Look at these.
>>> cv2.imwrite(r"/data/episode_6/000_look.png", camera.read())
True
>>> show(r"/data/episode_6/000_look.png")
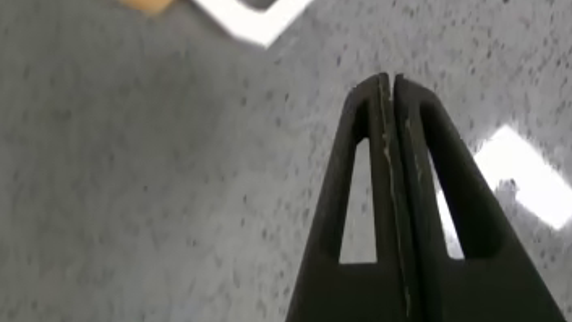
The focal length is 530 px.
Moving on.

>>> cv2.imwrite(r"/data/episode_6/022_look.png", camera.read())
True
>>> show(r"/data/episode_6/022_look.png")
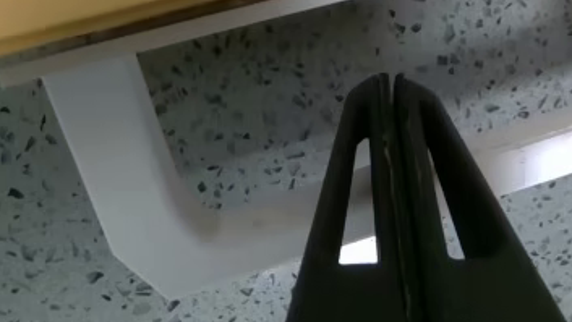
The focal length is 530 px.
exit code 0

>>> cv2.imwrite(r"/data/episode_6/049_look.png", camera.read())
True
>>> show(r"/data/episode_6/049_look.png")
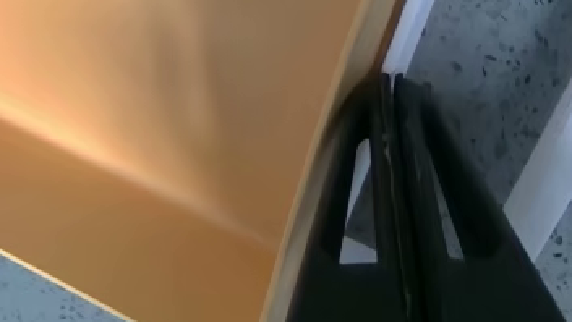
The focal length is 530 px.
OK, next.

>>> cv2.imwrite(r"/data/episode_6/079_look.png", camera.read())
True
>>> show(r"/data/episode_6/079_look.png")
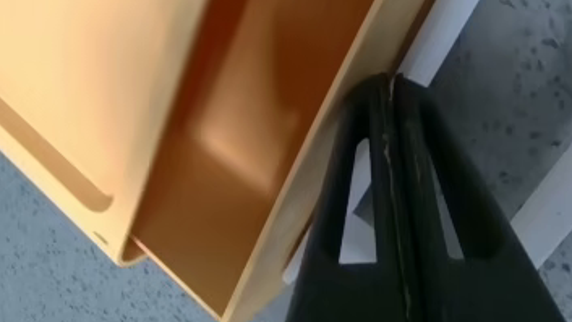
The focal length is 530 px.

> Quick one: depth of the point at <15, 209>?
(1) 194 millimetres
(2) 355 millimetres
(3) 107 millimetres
2
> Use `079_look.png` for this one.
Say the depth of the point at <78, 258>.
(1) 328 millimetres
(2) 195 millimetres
1
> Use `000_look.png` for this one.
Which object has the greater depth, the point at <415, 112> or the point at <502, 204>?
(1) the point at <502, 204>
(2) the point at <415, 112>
1
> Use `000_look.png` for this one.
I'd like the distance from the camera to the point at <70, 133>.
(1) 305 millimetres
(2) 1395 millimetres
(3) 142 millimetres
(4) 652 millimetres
1
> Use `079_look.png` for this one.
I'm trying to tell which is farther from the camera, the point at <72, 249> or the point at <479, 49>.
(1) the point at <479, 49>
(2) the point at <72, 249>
2
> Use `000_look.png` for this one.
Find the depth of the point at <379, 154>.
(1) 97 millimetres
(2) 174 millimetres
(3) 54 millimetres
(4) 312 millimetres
1
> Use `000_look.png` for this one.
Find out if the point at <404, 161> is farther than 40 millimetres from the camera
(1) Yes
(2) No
1
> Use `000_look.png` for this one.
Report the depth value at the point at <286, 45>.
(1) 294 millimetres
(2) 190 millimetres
1
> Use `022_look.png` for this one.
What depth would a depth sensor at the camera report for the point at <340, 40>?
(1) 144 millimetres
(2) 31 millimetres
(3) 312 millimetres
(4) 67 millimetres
1
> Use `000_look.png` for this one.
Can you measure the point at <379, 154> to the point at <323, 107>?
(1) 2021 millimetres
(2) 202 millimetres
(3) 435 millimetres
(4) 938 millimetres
2
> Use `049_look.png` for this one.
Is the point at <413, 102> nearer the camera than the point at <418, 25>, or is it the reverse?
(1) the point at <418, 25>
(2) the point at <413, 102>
2
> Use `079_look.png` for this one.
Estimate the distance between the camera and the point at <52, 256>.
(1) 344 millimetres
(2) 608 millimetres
1
